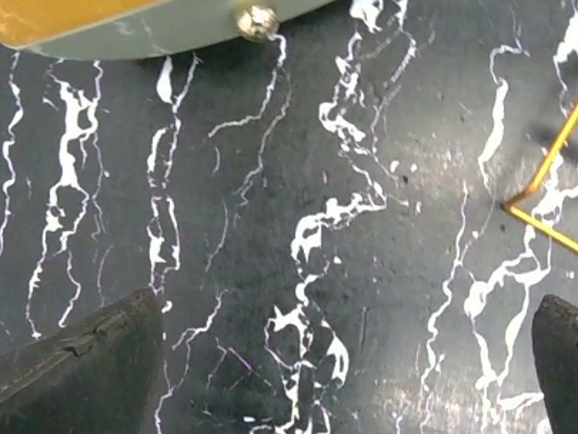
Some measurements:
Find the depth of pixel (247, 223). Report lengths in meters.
roughly 0.374 m
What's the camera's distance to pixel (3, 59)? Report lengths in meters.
roughly 0.397 m
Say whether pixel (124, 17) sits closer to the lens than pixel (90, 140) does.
yes
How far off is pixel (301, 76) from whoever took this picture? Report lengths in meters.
roughly 0.372 m
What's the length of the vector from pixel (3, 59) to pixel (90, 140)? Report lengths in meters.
roughly 0.074 m
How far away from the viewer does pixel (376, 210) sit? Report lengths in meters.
roughly 0.364 m
